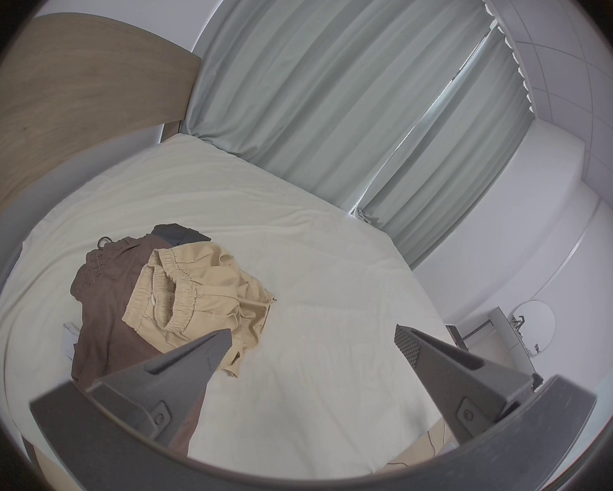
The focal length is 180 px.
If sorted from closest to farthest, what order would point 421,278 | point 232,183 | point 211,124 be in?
point 232,183, point 211,124, point 421,278

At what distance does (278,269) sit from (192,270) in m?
0.30

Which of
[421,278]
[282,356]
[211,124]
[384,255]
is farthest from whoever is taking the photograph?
[421,278]

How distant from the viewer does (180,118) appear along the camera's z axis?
774 mm

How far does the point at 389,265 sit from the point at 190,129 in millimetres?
1585

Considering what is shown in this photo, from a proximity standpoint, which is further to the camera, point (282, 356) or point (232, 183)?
point (232, 183)

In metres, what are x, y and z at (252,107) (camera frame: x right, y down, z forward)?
(-0.333, -0.842, 0.883)

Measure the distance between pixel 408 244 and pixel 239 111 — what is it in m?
2.02

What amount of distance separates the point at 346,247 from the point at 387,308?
14.97 inches

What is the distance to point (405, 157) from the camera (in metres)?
1.19

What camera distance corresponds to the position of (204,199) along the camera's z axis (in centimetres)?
58.3

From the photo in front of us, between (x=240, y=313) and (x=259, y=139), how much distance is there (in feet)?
3.48

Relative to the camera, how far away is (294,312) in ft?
1.55

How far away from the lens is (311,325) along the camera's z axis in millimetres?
470

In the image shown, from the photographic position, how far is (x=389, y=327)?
0.64m

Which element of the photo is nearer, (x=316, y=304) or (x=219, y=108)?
(x=316, y=304)

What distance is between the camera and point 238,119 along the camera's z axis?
3.006ft

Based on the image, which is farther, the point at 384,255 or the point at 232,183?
the point at 384,255

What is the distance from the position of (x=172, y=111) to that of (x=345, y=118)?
3.420 feet

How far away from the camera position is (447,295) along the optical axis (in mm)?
1786

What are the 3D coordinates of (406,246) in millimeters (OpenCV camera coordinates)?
(1151, 17, 1871)

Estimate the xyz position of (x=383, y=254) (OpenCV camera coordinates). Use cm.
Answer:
(56.2, 6.7, 122.7)

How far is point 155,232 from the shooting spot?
338 mm
